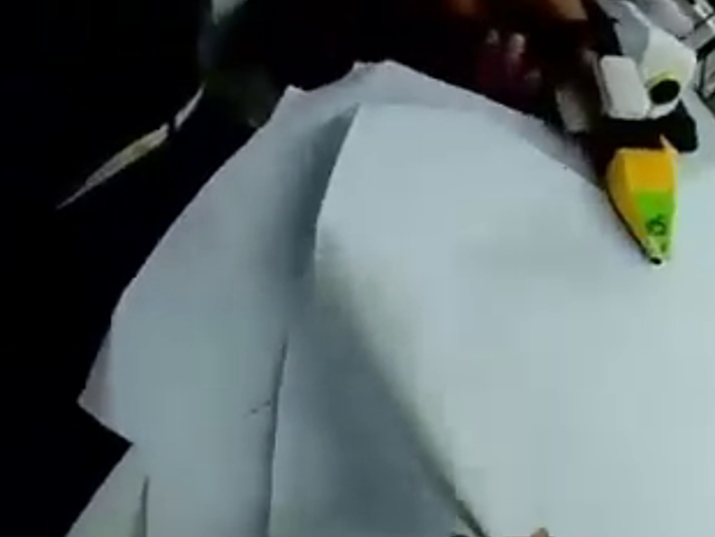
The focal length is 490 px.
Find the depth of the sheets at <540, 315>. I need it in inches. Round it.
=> About 7 inches.
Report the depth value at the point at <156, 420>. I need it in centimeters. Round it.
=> Its depth is about 13 centimeters.
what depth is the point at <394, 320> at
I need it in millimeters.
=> Somewhere near 158 millimeters.
